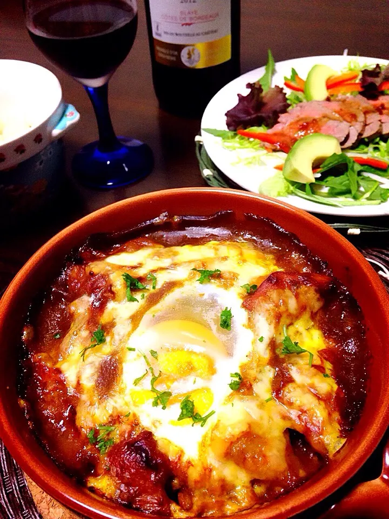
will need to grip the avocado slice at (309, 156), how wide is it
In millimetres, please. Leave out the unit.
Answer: 25
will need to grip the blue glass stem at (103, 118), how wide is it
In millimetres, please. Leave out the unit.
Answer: 11
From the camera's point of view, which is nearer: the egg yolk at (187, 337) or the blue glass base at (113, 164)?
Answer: egg yolk
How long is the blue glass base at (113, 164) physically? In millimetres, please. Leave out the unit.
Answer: 65
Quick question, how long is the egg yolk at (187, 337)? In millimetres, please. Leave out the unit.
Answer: 39
